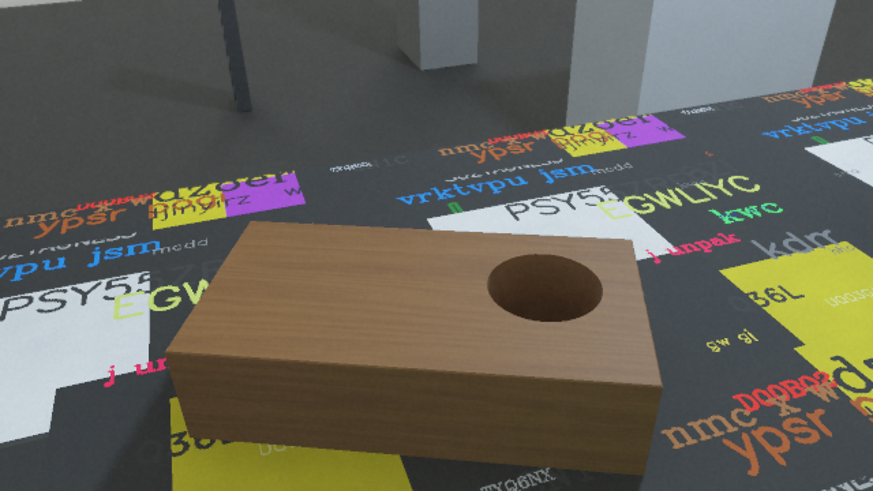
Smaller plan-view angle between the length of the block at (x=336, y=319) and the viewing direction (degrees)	83 deg
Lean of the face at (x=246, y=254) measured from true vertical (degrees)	90 deg
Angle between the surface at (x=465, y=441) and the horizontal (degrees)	90 deg
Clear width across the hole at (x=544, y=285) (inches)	1.7 inches
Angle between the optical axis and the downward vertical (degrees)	57 deg
